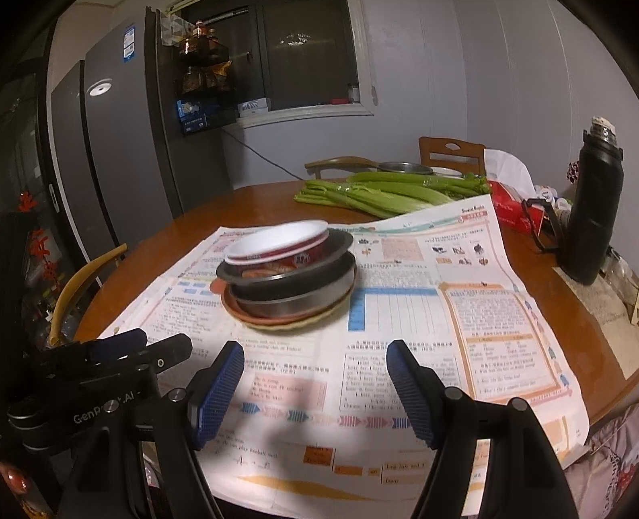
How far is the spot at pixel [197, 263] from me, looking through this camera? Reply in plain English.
I'd say 38.8 cm.

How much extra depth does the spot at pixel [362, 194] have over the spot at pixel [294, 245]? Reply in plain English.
27.8 cm, approximately.

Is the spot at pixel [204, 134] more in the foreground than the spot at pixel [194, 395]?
nope

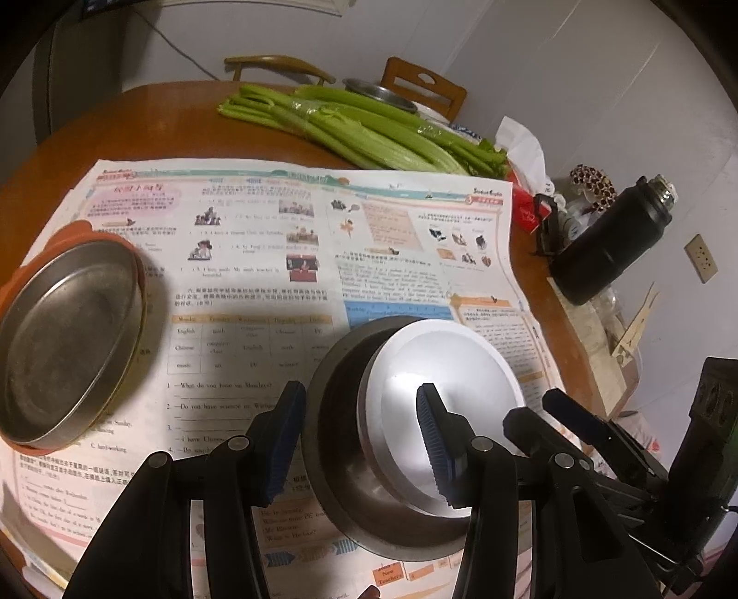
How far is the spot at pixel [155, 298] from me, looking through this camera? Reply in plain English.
I'd say 15.8 cm.

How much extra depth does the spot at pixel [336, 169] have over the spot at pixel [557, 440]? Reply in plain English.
22.5 cm, approximately.

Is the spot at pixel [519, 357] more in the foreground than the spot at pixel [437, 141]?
yep

